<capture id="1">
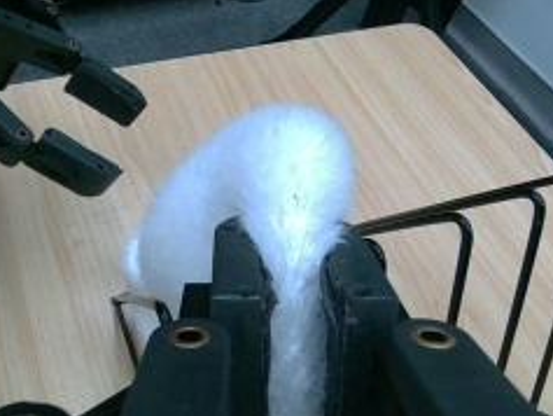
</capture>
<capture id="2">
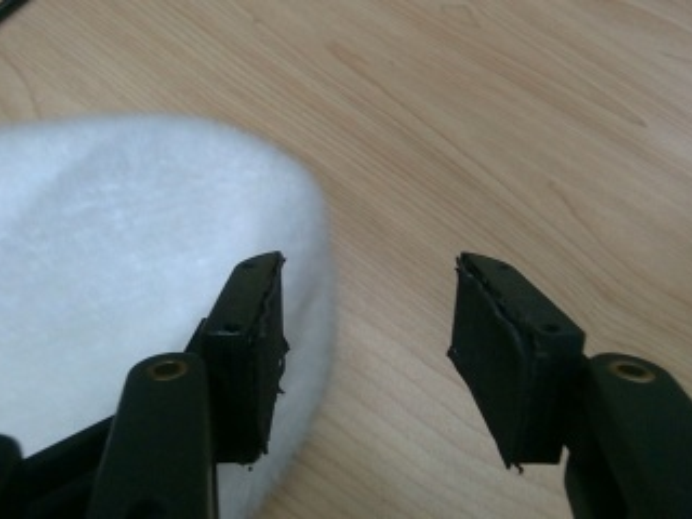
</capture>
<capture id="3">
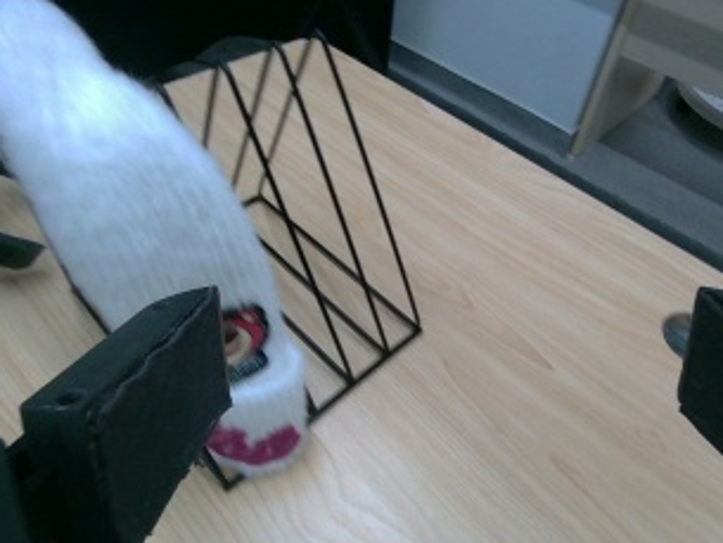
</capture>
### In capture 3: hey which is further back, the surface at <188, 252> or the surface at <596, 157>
the surface at <596, 157>

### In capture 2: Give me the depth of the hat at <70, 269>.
approximately 17.0 cm

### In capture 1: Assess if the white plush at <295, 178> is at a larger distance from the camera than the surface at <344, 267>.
yes

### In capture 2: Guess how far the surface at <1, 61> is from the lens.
approximately 19.2 cm

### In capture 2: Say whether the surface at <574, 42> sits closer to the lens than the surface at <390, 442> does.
no

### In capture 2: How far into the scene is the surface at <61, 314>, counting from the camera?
approximately 16.5 cm

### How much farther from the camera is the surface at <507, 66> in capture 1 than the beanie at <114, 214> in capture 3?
134.2 cm

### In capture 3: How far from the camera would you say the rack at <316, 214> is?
approximately 44.0 cm

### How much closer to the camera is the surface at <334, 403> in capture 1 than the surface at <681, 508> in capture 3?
19.8 cm

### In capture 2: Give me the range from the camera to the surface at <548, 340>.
approximately 7.0 cm

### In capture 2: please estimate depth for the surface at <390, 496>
approximately 16.2 cm

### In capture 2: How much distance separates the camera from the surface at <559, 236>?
approximately 20.0 cm

